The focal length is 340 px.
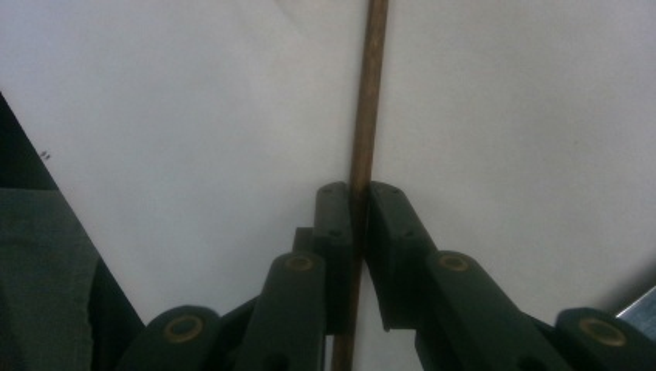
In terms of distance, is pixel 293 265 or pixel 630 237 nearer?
pixel 293 265

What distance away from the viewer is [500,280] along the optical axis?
112mm

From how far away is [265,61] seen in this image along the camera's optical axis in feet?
0.354

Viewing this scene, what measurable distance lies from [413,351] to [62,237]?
0.177 metres

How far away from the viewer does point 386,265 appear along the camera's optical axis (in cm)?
7.5

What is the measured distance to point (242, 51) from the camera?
0.353 feet

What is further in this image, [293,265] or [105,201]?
[105,201]

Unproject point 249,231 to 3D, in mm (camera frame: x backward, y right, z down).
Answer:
(-111, -26, 15)

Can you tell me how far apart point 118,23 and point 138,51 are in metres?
0.011

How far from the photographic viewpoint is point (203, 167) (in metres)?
0.110

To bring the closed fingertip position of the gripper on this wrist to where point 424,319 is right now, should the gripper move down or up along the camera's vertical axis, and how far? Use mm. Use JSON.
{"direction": "down", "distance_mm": 21}

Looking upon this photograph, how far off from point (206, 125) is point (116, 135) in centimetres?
3.0

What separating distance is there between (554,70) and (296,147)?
8.8cm

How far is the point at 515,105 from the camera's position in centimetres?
10.9

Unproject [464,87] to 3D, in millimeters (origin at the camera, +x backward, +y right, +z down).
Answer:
(-109, 45, -32)

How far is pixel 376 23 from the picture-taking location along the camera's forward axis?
0.348 ft

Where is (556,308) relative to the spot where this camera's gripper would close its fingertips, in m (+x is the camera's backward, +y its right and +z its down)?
(-0.001, 0.069, 0.035)

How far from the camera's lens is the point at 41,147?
0.358 feet

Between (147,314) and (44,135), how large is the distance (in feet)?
0.223

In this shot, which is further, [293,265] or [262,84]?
[262,84]

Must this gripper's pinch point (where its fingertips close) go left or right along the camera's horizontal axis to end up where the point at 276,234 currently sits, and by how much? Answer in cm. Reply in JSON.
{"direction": "left", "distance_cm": 2.6}

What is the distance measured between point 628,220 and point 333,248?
0.108m

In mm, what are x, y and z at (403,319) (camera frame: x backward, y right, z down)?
(-74, 17, 30)

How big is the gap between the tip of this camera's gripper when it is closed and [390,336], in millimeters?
46

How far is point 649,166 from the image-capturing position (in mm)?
110
